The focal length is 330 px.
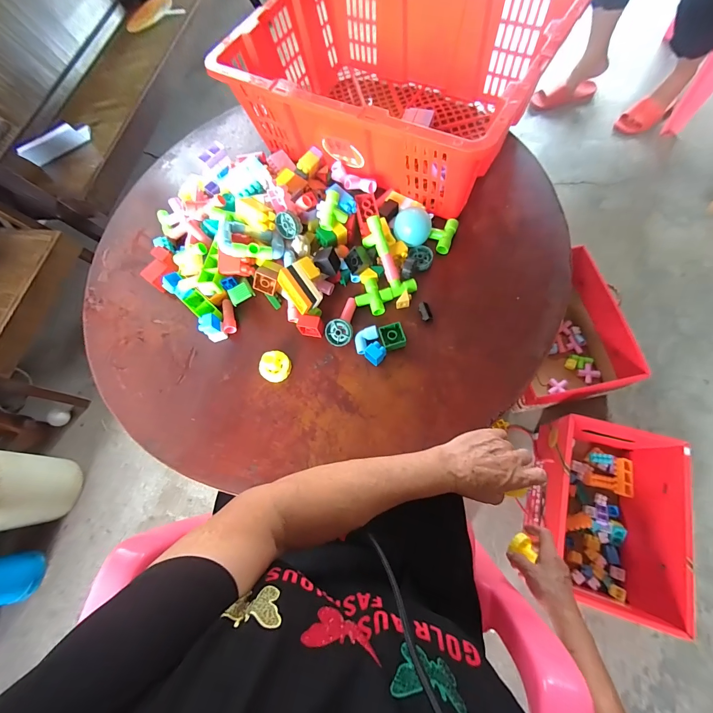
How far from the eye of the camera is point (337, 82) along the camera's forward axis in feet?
2.39

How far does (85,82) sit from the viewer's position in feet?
4.83

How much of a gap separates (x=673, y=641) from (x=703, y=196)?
1.40 metres

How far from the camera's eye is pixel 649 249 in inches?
44.68

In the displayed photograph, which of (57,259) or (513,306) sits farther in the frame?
(57,259)

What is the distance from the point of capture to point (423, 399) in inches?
17.68

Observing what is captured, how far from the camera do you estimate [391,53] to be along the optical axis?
2.250ft

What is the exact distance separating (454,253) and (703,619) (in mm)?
1036

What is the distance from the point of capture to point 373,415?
45.1 centimetres

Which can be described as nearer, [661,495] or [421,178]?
[421,178]

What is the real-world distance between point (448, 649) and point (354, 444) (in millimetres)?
229

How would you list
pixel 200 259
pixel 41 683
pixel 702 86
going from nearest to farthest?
pixel 41 683 → pixel 200 259 → pixel 702 86

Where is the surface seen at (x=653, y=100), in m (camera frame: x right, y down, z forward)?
(1.220, -1.050, 1.353)

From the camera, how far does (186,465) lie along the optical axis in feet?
1.53

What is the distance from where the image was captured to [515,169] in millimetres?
580

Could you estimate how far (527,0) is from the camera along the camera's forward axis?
52.7cm

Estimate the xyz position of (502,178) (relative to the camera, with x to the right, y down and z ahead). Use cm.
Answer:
(25.5, -31.1, 57.7)

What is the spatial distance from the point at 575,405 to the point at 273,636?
109.0 centimetres

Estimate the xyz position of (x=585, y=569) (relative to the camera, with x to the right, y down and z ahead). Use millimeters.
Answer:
(557, 518, 801)

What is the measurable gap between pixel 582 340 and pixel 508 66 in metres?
0.75

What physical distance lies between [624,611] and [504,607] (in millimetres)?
492

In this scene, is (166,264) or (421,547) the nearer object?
(421,547)

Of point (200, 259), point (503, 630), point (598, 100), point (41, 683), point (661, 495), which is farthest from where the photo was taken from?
point (598, 100)
